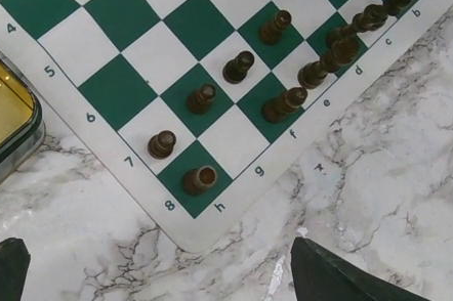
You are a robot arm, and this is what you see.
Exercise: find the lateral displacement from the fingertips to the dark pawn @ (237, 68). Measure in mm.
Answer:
About 46 mm to the right.
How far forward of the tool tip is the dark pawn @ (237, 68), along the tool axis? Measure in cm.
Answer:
Roughly 16.2 cm ahead of the tips.
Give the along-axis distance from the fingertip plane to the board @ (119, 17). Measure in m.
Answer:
0.190 m.
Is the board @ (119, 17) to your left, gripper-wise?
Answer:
Yep
